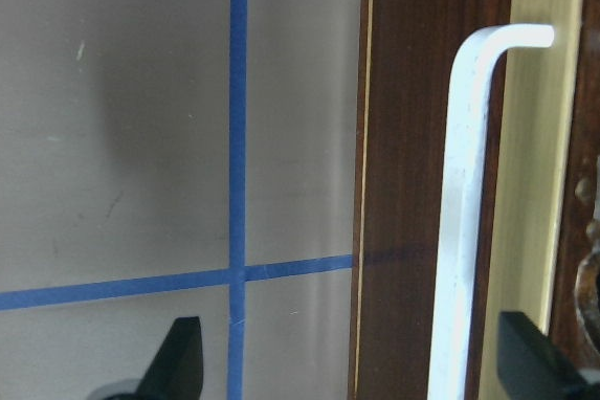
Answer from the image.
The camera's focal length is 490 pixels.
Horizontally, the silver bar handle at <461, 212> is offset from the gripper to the right.
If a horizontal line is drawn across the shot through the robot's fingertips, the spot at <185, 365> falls below it.
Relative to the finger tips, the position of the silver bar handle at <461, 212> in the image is higher.
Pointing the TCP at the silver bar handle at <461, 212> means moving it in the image up.
